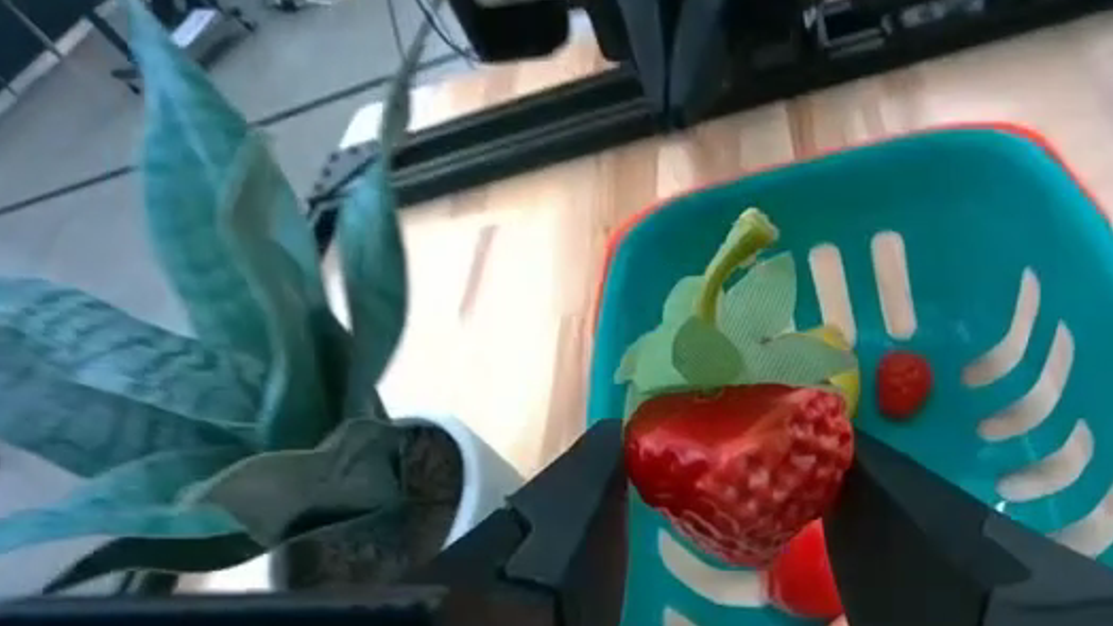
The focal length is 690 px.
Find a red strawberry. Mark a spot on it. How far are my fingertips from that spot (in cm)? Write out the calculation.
Where the fingertips would meet: at (724, 451), depth ≈ 11.0 cm
Red strawberry: at (735, 450), depth ≈ 8.9 cm
Forward = object depth − fingertip depth = 8.9 − 11.0 = -2.1 cm
Right of the fingertips ≈ 0.0 cm
Down from the fingertips ≈ -0.4 cm
Total distance = √(forward² + right² + down²) = √((-2.1)² + 0.0² + (-0.4)²) = 2.1 cm
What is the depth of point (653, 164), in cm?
45.7
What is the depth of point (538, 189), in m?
0.481
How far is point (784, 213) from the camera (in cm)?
28.0
